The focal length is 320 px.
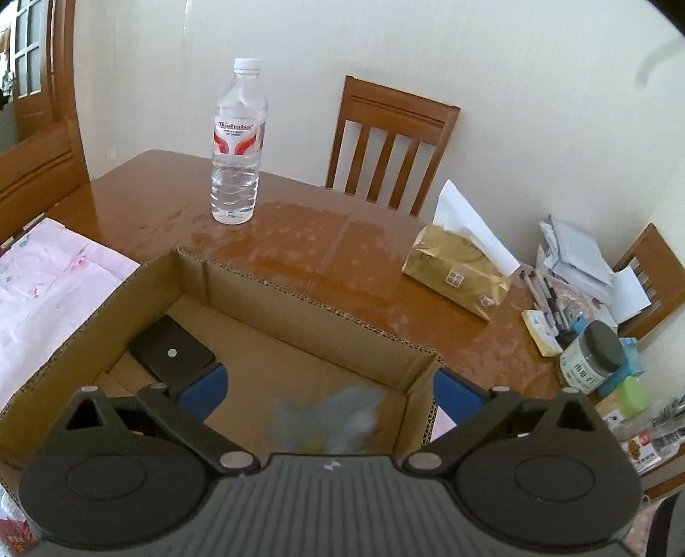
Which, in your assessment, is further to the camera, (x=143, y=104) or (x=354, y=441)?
(x=143, y=104)

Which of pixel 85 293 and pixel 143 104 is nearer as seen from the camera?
pixel 85 293

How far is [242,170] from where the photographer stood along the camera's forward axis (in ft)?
1.183

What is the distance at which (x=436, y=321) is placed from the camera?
35.6cm

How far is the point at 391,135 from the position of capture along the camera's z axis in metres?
0.954

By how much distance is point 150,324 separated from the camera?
0.260 meters

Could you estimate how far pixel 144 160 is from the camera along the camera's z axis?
0.522 metres

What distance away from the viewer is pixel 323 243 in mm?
417

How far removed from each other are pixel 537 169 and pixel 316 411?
1121 mm

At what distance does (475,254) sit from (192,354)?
12.73 inches

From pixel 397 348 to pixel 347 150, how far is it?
0.967 m

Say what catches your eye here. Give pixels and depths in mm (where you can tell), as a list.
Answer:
- water bottle (237,146)
- gold tissue pack (458,270): 354 mm
- wooden table (308,240): 415 mm

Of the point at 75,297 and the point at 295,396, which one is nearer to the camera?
the point at 295,396

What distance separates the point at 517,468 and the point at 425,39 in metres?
1.116

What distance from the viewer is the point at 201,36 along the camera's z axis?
0.869 metres

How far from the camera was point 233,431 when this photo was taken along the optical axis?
218 mm

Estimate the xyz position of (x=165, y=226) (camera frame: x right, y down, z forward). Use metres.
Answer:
(-0.227, -0.092, 0.388)

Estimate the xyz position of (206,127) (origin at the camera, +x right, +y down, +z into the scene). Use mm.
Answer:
(-532, -710, 1149)
